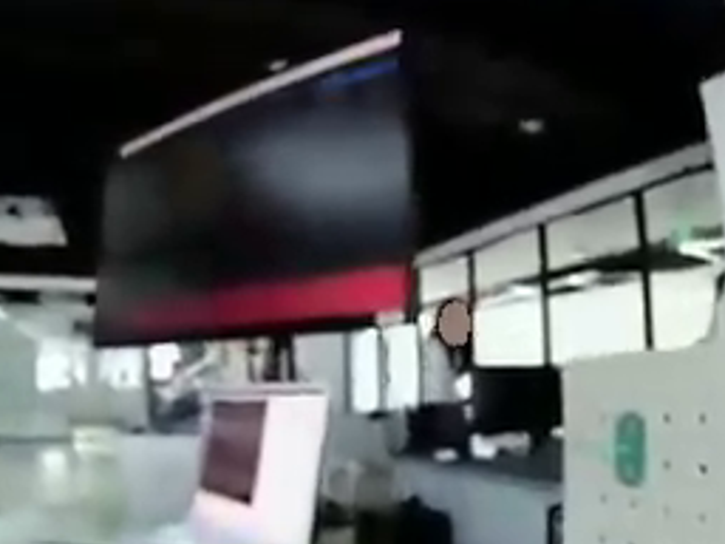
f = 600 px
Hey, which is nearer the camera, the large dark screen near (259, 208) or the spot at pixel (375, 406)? large dark screen near (259, 208)
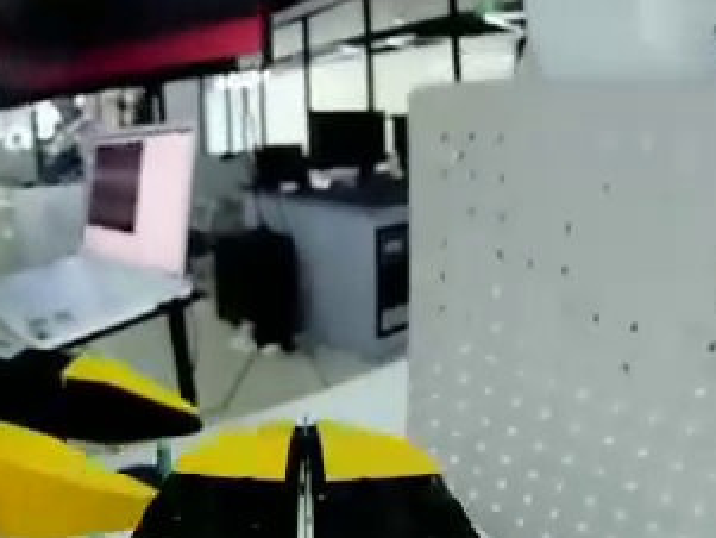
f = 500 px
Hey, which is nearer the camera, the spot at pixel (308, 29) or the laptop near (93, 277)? laptop near (93, 277)
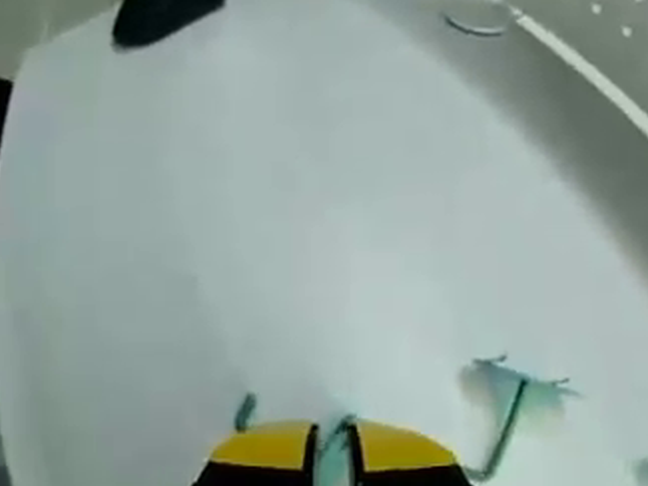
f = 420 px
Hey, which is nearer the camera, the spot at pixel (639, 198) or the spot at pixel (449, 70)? spot at pixel (639, 198)
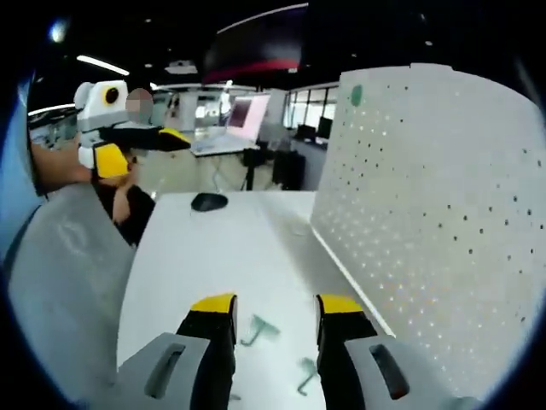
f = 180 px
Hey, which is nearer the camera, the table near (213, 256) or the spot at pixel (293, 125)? table near (213, 256)
